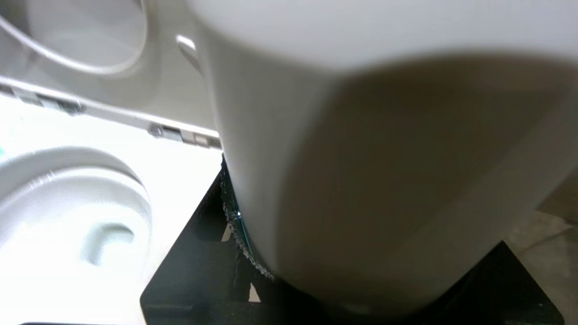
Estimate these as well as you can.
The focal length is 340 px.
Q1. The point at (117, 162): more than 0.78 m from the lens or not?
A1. No.

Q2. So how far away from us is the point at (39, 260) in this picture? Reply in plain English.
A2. The estimated depth of the point at (39, 260) from the camera is 0.558 m.

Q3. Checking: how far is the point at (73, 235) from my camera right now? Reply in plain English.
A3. From the viewpoint of this photo, the point at (73, 235) is 0.602 m away.

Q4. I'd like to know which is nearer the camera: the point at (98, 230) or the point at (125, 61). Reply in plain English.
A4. From the camera's viewpoint, the closer of the point at (98, 230) and the point at (125, 61) is the point at (125, 61).

